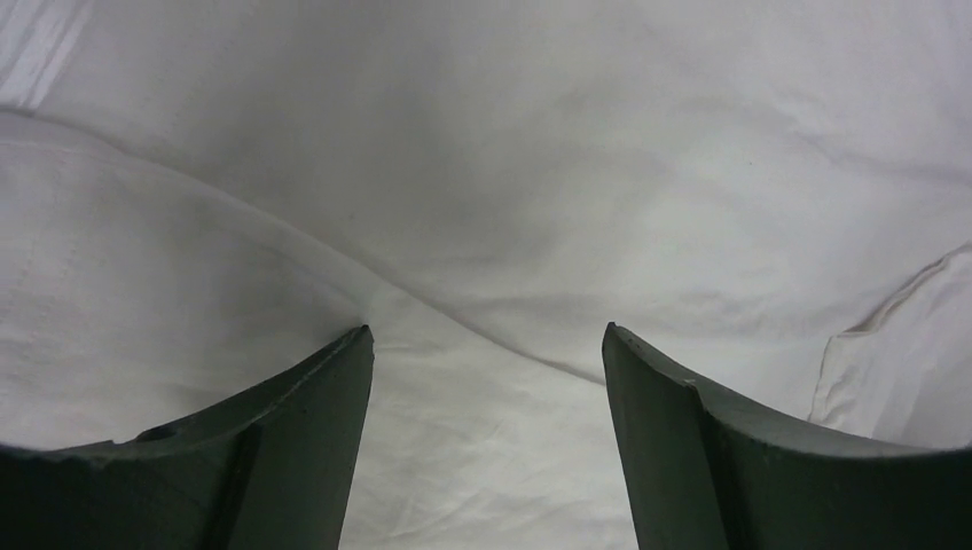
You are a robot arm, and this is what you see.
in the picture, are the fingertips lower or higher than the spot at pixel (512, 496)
Higher
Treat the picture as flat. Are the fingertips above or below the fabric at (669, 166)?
Below
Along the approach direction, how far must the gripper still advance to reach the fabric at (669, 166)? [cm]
6.9 centimeters
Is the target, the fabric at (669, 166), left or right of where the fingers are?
Right
